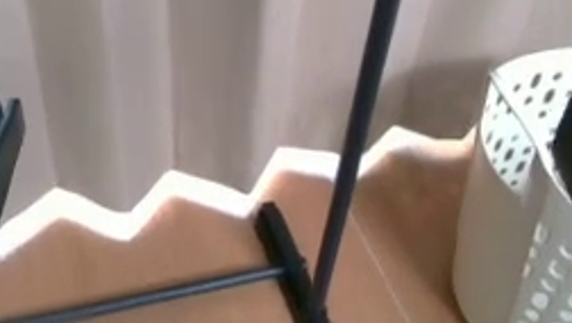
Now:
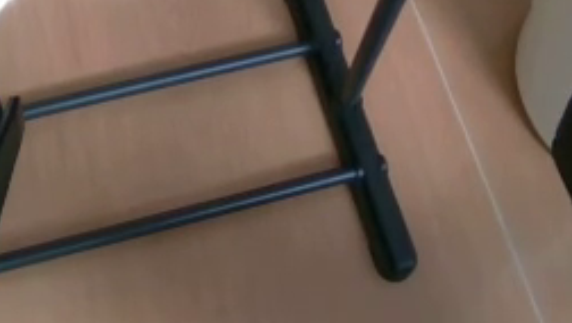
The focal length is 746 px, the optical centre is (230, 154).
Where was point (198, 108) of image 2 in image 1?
[187, 322]
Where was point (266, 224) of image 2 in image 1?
out of view
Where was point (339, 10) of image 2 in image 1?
[304, 243]
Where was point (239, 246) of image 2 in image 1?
out of view
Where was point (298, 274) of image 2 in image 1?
out of view
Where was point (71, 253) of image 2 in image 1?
out of view
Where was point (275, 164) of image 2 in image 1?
out of view
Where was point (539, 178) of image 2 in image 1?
out of view
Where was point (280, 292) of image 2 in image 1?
out of view
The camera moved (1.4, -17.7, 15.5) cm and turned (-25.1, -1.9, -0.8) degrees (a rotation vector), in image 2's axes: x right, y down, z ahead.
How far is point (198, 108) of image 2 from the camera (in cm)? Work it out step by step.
In image 1: (187, 322)
Lens distortion: small
Without the rotation = (187, 322) rotated by (25.1, 1.9, 0.8) degrees = (212, -11)
Parallax in y = -11 − 108 = -119 px
Pixels from centre = -11 − 154 = -165 px
Depth = (focal length × move down − pixels from centre × move ahead) / parallax = (746 × (-17.7) − (-165) × 15.5) / (-119) = (-13204.2 − (-2557.5)) / (-119) = -10646.7 / (-119) = 89.5 cm
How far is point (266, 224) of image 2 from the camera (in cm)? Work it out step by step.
In image 1: out of view, so can't triangulate
Depth ≈ 85.5 cm
